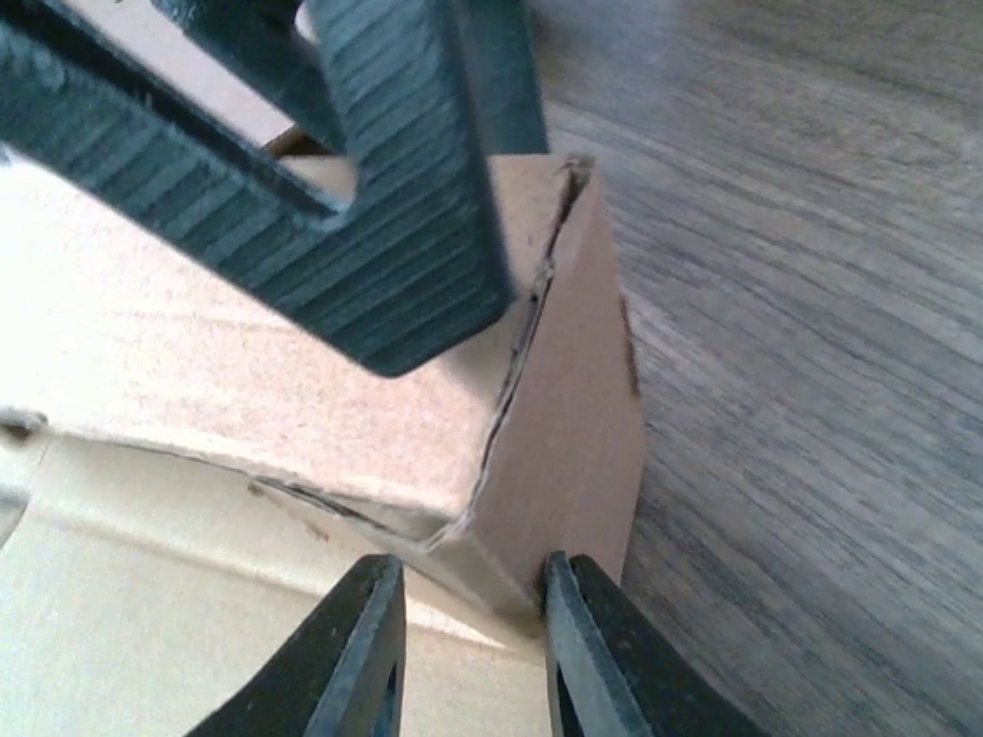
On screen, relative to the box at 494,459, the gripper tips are lower.
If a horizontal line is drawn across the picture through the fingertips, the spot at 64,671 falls below it.
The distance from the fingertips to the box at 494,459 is 0.033 meters.
